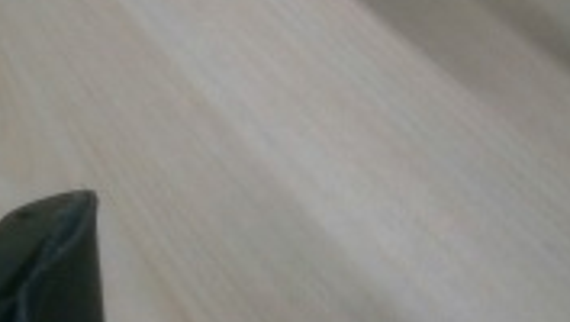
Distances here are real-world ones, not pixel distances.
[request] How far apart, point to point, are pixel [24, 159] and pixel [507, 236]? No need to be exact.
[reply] Just about 12cm.
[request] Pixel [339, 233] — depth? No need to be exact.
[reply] Pixel [339, 233] sits about 16cm away.
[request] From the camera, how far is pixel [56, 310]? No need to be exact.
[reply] Roughly 8cm from the viewpoint.
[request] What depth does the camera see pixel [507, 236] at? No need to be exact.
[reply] 15cm.
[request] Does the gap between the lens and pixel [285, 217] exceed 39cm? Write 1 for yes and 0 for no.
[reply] 0
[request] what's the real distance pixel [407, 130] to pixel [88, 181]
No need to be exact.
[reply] Looks like 8cm.
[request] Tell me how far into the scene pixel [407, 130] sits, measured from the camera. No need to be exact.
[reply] 17cm from the camera.
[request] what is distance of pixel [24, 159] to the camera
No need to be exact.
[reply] About 17cm from the camera.
